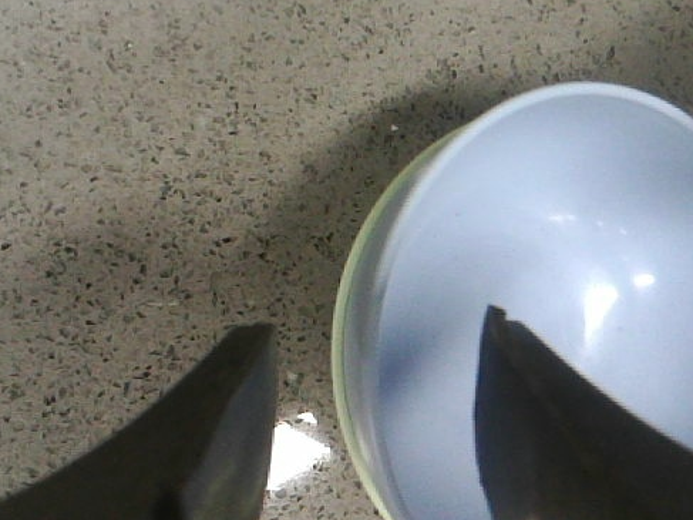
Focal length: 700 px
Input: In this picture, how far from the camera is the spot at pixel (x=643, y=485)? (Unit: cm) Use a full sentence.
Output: Measured from the camera, the spot at pixel (x=643, y=485) is 7.2 centimetres away.
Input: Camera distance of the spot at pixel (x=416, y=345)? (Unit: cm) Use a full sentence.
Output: The camera sees the spot at pixel (x=416, y=345) at a depth of 22.4 centimetres.
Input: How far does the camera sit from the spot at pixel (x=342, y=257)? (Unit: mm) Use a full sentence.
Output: Measured from the camera, the spot at pixel (x=342, y=257) is 235 millimetres away.
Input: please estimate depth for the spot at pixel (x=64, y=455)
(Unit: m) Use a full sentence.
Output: From the lens, the spot at pixel (x=64, y=455) is about 0.217 metres away.
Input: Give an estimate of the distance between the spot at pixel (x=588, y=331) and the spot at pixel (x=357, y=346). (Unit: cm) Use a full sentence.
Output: Taking depth into account, the spot at pixel (x=588, y=331) and the spot at pixel (x=357, y=346) are 11.7 centimetres apart.
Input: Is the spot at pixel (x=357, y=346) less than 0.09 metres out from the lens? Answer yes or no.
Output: No
